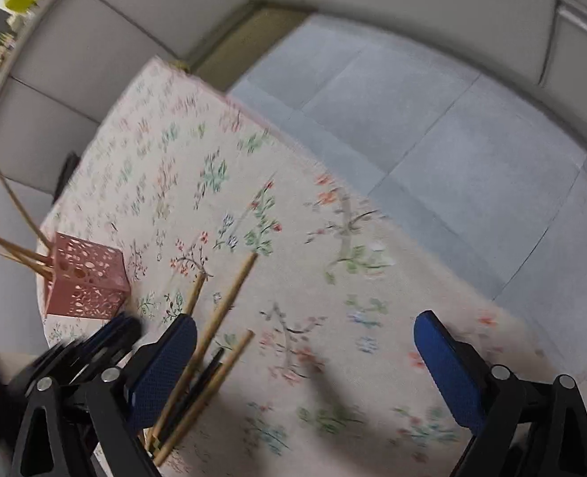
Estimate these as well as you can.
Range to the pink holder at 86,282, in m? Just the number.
0.227
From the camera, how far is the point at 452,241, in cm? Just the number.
40.9
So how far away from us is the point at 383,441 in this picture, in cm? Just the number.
12.1
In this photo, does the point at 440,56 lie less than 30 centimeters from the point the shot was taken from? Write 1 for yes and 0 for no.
0
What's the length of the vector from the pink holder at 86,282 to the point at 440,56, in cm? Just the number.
77.6
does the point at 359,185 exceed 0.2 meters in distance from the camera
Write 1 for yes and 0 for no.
1
